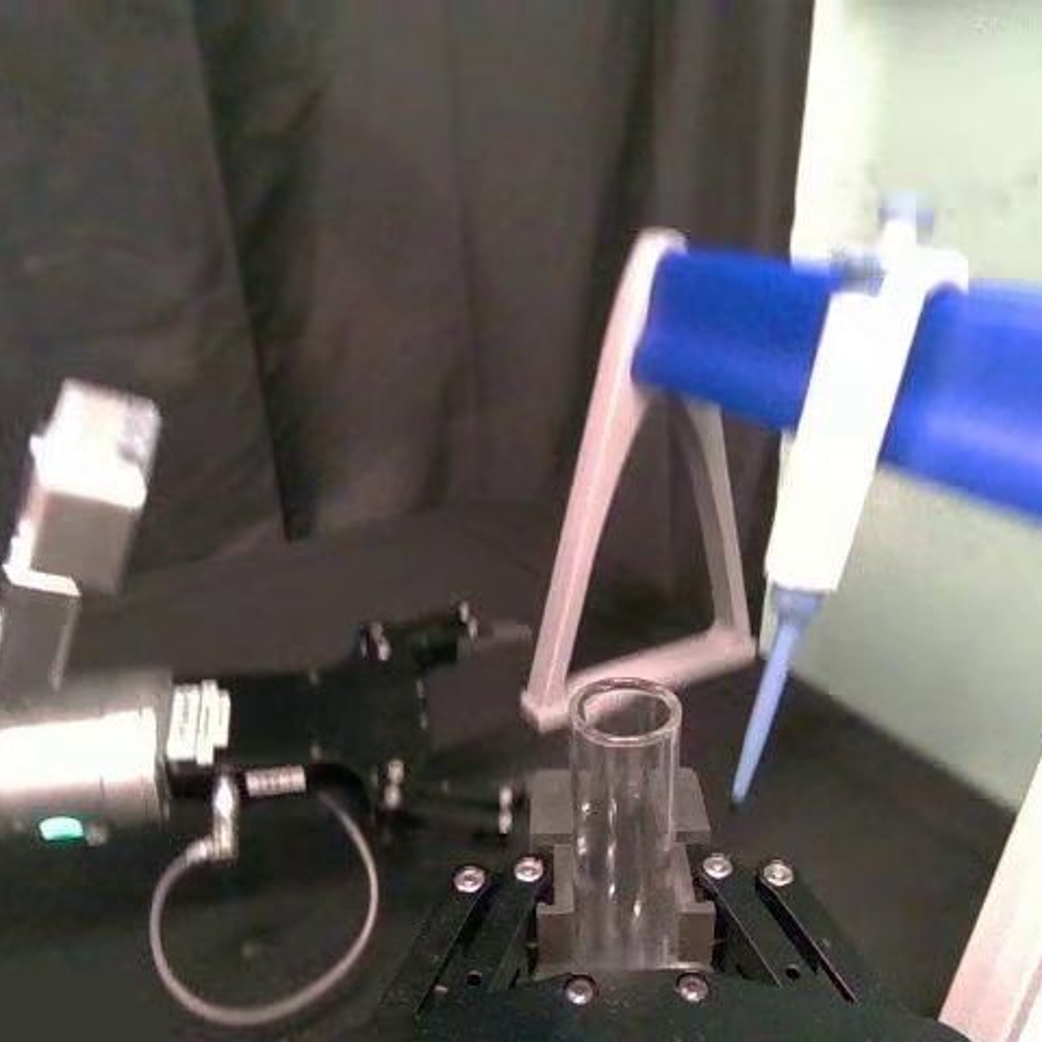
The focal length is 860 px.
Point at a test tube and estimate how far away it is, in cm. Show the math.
Position in the image: (626, 721)
Edge pixels: (574, 823), (674, 823)
Span in pixels = 674 - 574 = 100 px
Actual span ≈ 1.6 cm
Depth = focal length * actual span / span in pixels = 860 * 1.6 / 100 = 13.8 cm
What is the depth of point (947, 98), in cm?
68.7
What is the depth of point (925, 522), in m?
0.811
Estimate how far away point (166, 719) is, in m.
0.316
